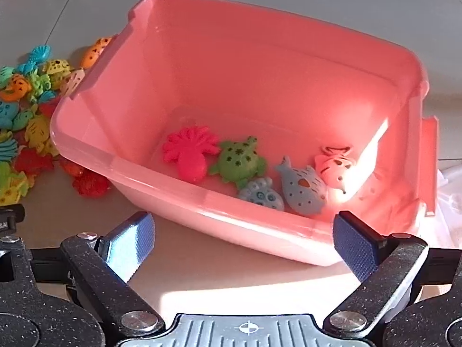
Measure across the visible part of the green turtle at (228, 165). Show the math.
Real span ≈ 5.6 cm
Endpoints: (210, 174), (258, 153)
Apparent span = sqrt((258 - 210)^2 + (174 - 153)^2) = 52 px
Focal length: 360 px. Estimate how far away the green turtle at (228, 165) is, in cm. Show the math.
Distance from the camera = focal length * real span / apparent span = 360 * 5.6 / 52 = 38.8 cm
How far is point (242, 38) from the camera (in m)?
0.33
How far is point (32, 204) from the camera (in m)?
0.36
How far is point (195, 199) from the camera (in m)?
0.21
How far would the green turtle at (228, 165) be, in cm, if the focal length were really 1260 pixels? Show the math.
Distance from the camera = focal length * real span / apparent span = 1260 * 5.6 / 52 = 135.7 cm
